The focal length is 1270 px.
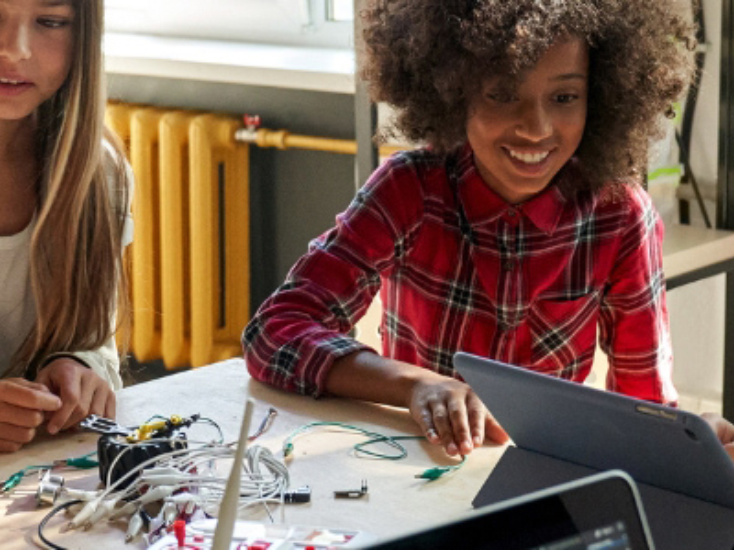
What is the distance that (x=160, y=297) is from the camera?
9.59 ft

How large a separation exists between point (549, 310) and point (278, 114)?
1.30 m

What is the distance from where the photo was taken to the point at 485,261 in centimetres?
160

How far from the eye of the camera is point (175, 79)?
2.92m

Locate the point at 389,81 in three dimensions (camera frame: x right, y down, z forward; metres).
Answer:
(0.03, -0.26, 1.72)

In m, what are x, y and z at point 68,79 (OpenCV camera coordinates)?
(-0.38, -0.25, 1.62)

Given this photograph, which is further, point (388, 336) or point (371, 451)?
point (388, 336)

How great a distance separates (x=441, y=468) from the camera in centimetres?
118

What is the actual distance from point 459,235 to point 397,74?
0.25 meters

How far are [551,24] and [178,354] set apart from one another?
1.58 metres

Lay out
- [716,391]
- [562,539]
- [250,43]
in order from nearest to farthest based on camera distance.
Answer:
[562,539], [716,391], [250,43]

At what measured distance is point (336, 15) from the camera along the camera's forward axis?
2.90 m

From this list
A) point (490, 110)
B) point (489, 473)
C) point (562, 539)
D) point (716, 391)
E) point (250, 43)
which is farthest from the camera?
point (250, 43)

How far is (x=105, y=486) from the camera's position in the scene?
1136 mm

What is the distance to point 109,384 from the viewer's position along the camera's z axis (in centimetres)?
143

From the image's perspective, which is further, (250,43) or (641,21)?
(250,43)

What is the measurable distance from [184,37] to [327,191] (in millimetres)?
598

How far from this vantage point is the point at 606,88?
1622 millimetres

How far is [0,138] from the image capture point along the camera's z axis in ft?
5.37

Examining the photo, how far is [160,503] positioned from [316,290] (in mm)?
471

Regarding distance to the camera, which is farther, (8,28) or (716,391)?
(716,391)

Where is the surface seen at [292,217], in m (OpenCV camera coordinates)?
(-0.17, -0.13, 2.85)

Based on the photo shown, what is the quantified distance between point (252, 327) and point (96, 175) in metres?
0.29
